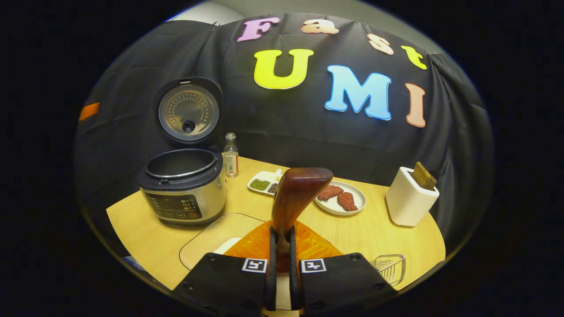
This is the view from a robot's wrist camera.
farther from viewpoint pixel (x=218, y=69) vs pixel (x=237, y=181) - pixel (x=218, y=69)
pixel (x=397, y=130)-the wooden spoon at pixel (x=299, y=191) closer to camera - the wooden spoon at pixel (x=299, y=191)
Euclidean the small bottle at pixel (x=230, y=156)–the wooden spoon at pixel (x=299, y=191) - 20 in
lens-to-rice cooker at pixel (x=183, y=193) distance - 9 in
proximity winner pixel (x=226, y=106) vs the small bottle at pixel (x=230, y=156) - the small bottle at pixel (x=230, y=156)
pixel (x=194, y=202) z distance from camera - 10 in
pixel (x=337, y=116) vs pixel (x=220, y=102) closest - pixel (x=220, y=102)
